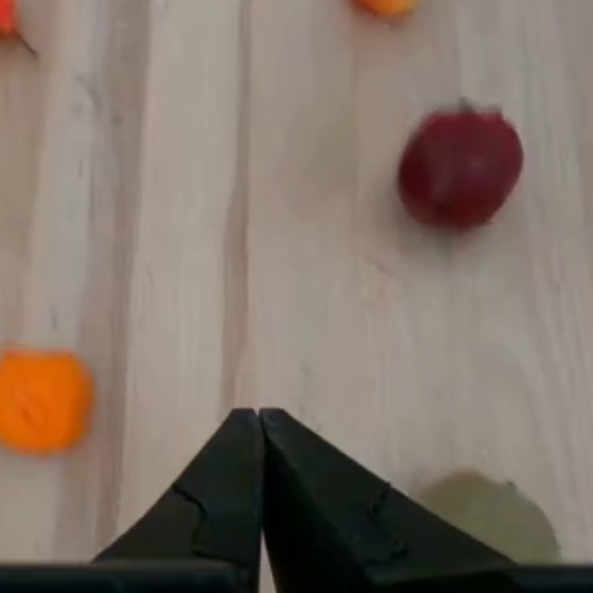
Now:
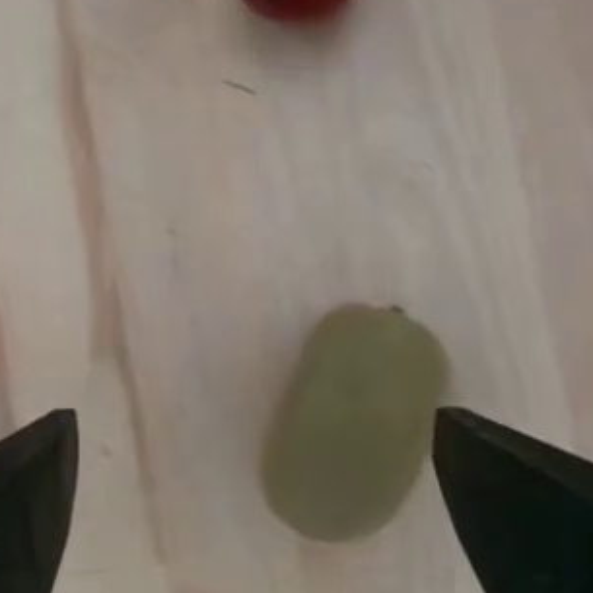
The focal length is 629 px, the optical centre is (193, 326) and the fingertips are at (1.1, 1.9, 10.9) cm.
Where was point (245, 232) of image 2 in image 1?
[368, 385]
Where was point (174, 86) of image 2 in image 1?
[324, 252]
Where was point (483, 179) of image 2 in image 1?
[574, 387]
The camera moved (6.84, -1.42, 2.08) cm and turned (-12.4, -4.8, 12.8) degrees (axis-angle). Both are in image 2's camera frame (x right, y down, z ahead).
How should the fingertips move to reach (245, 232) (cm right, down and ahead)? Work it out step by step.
Same point in image 1: (368, 385)
Lens distortion: small
With the camera's turn undone = (368, 385) rotated by (12.4, 4.8, -12.8) degrees = (422, 201)
Shift in x = 422 - 245 = 177 px
Pixels from centre = 422 - 193 = 229 px
Depth = (focal length * move right - pixels from centre * move ahead) / shift = (629 * 6.84 - 229 * 2.08) / 177 = (4302.36 - 476.32) / 177 = 3826.04 / 177 = 21.6 cm
Right of the camera = (x - centre x) * depth / focal length = (245 - 193) * 21.6 / 629 = 1.8 cm
Down from the camera = (y - centre y) * depth / focal length = (232 - 326) * 21.6 / 629 = -3.2 cm
Offset = (right, down, depth) - fingertips = (1.8, -3.2, 21.6) - (1.1, 1.9, 10.9) = (0.7, -5.1, 10.7) cm
Would the fingertips close on that exact spot? no
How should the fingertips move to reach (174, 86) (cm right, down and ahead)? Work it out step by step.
Same point in image 1: (324, 252)
Lens distortion: small
With the camera's turn undone = (324, 252) rotated by (12.4, 4.8, -12.8) degrees = (352, 70)
Shift in x = 352 - 174 = 178 px
Pixels from centre = 352 - 193 = 159 px
Depth = (focal length * move right - pixels from centre * move ahead) / shift = (629 * 6.84 - 159 * 2.08) / 178 = (4302.36 - 330.72) / 178 = 3971.64 / 178 = 22.3 cm
Right of the camera = (x - centre x) * depth / focal length = (174 - 193) * 22.3 / 629 = -0.7 cm
Down from the camera = (y - centre y) * depth / focal length = (86 - 326) * 22.3 / 629 = -8.5 cm
Offset = (right, down, depth) - fingertips = (-0.7, -8.5, 22.3) - (1.1, 1.9, 10.9) = (-1.8, -10.4, 11.4) cm
Would the fingertips close on that exact spot? no
